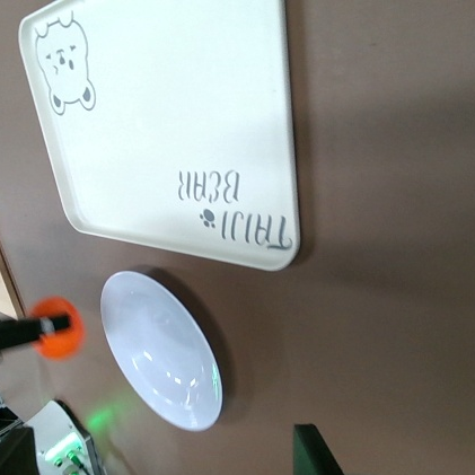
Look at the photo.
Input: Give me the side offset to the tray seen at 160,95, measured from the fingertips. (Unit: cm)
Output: 1.8 cm to the left
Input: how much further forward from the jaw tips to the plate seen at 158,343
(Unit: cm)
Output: 40.6 cm
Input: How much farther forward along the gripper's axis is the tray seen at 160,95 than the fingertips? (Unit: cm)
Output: 27.1 cm
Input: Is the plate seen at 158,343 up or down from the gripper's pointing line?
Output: down
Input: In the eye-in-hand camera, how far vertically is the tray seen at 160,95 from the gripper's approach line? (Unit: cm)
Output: 19.7 cm up
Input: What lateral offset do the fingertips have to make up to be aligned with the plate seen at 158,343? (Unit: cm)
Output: 3.3 cm to the left
